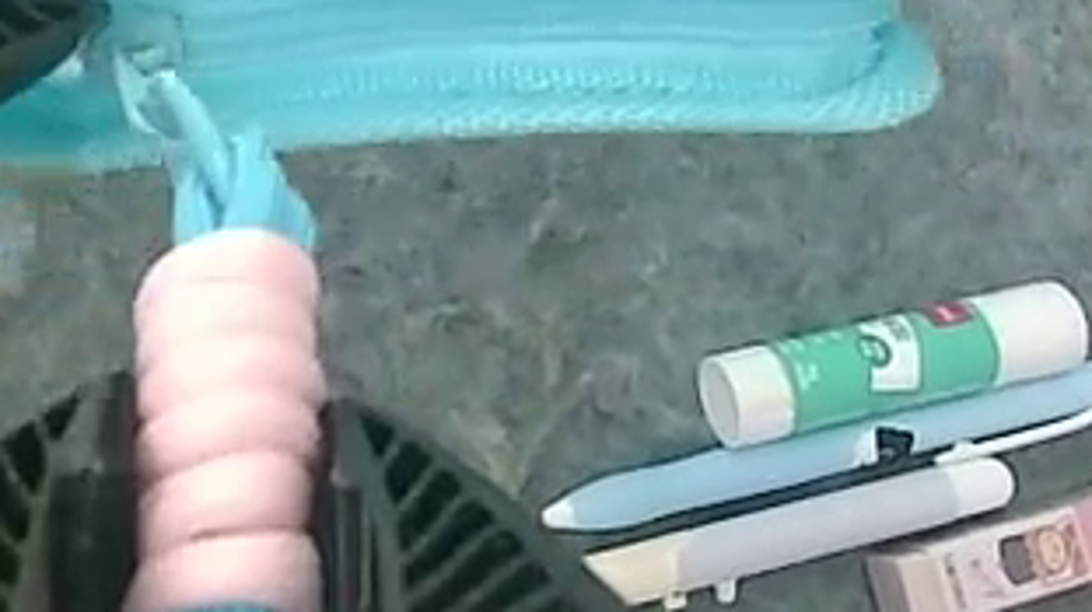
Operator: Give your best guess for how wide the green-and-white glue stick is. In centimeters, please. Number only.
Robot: 1.8
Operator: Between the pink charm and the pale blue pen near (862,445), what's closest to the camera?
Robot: pink charm
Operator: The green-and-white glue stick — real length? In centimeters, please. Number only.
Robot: 8.6
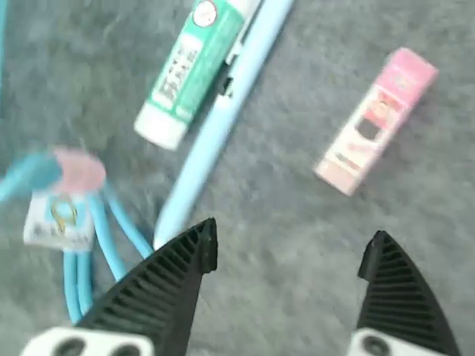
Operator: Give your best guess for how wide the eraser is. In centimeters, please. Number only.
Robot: 1.9
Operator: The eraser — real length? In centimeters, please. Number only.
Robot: 6.3
